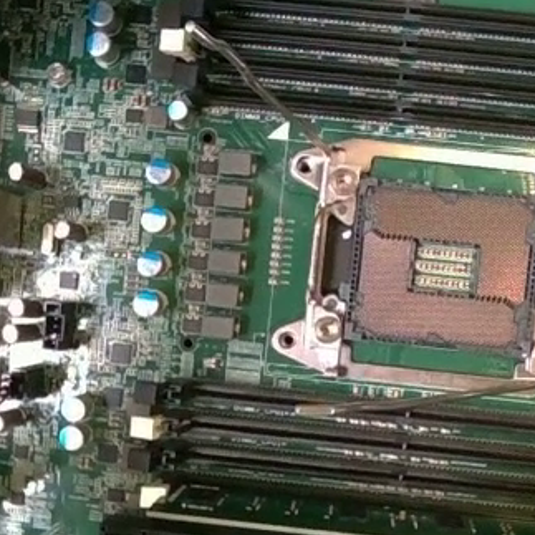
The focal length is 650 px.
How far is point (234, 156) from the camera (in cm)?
20.2
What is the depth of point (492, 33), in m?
0.203
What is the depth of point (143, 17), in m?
0.208
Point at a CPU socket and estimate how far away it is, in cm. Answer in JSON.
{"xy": [428, 267], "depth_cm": 20.9}
